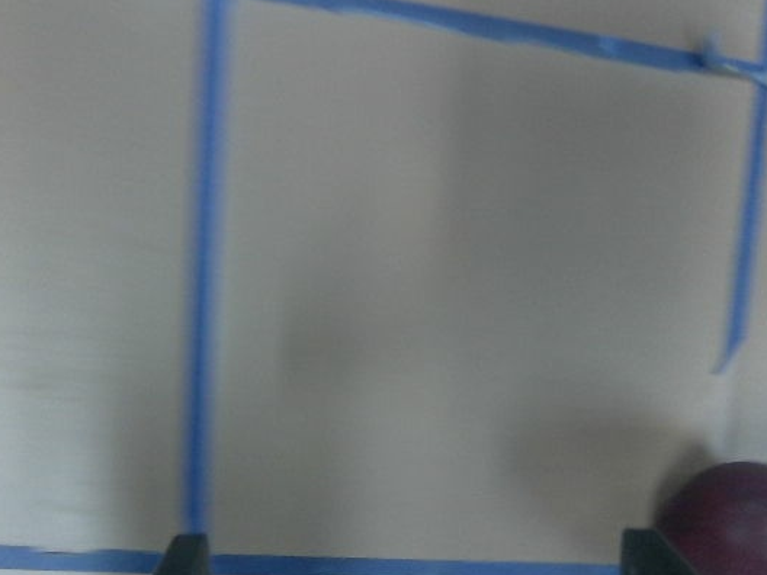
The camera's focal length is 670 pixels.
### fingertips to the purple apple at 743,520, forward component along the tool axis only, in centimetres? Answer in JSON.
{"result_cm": 11.0}

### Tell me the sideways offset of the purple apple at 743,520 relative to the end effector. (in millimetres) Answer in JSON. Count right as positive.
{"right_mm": 143}

